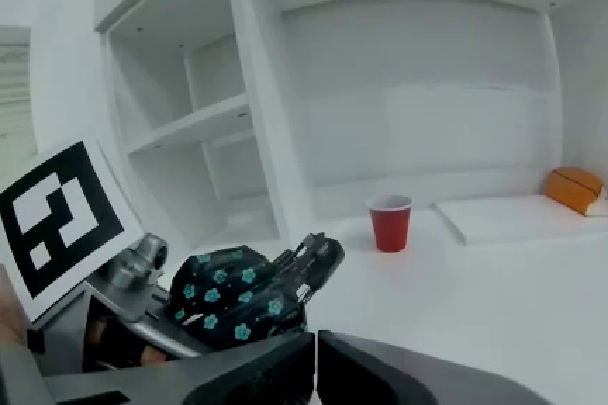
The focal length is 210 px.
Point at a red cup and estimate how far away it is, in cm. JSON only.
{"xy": [391, 221], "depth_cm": 30.8}
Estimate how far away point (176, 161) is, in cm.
43.1
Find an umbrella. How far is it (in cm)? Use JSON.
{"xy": [232, 293], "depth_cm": 10.3}
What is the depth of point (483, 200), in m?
0.444
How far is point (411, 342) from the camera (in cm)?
18.2
